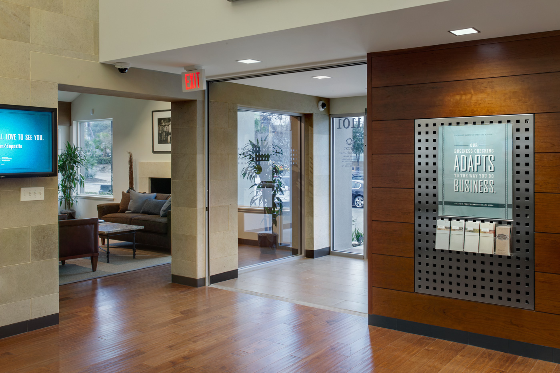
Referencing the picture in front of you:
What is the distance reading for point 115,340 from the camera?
3881 mm

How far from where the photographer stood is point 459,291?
147 inches

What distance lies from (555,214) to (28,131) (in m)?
4.27

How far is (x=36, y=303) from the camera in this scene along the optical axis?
412 centimetres

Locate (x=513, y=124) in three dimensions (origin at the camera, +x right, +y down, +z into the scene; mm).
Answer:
(1769, -466, 3490)

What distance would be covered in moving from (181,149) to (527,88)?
3.81 meters

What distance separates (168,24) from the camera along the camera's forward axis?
4.04 m

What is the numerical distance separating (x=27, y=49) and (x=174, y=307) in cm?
279

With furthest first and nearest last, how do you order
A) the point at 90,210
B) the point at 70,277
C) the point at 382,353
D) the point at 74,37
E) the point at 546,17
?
the point at 90,210 > the point at 70,277 > the point at 74,37 > the point at 382,353 > the point at 546,17

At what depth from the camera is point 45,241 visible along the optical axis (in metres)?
4.16

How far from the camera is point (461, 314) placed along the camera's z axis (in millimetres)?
3719

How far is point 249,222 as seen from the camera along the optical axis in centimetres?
673

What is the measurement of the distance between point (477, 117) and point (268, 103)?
3.41 metres

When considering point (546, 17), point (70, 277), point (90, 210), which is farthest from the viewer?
point (90, 210)

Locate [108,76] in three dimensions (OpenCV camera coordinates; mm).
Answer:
(-1721, -1098, 4621)

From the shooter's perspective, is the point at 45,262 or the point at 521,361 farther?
the point at 45,262

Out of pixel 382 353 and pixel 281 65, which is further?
pixel 281 65

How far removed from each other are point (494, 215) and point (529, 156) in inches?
20.2

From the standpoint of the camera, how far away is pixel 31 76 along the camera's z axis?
4.02m

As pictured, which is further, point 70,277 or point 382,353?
point 70,277

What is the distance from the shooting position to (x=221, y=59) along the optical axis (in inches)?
174

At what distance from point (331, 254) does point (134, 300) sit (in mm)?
3608

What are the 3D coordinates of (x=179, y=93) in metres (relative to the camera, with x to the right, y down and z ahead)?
(-1.17, -1.08, 5.35)
